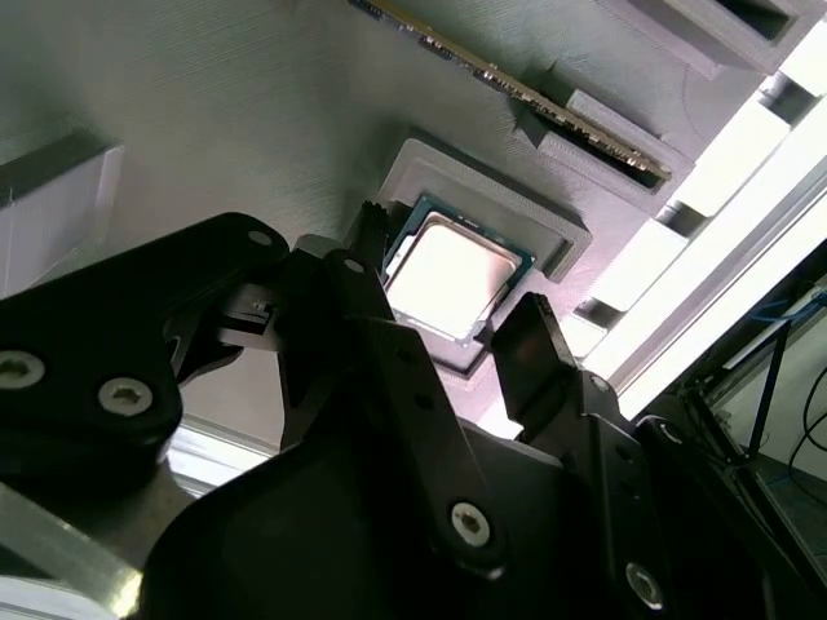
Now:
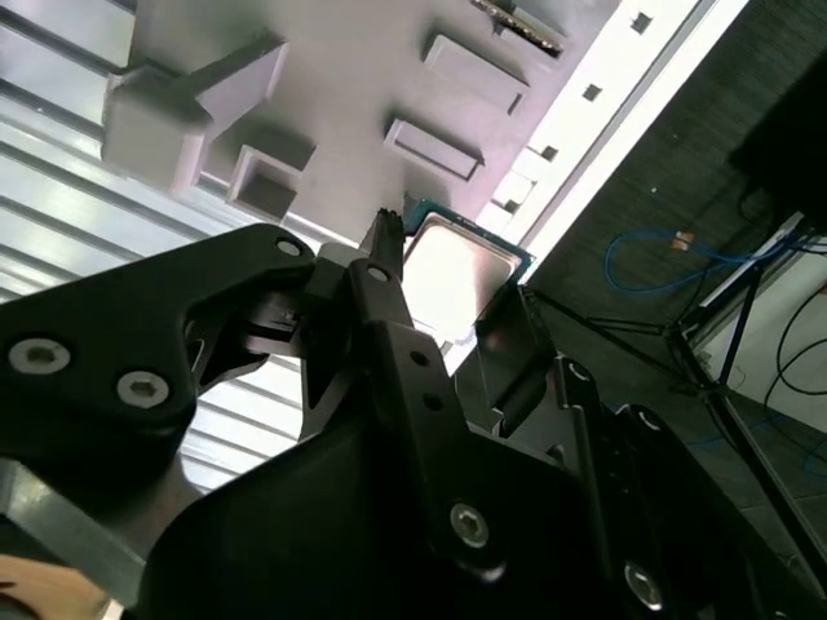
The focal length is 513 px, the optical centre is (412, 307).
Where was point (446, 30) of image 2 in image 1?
[425, 123]
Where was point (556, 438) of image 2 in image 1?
on the gripper
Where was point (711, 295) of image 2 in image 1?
[735, 356]
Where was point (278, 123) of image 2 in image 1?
hidden
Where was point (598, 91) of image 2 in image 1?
[704, 222]
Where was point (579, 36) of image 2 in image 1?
[683, 135]
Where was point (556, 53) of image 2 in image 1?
[652, 180]
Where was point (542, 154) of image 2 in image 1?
[594, 317]
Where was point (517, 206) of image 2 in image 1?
hidden
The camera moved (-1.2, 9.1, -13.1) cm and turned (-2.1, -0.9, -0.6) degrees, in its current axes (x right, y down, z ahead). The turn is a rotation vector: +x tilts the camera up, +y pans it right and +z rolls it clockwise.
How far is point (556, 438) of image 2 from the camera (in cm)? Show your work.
Same point in image 1: it moves with the camera, so can't triangulate
Depth ≈ 9.9 cm
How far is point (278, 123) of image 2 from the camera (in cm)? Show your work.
Same point in image 1: hidden, so can't triangulate
Depth ≈ 29.5 cm
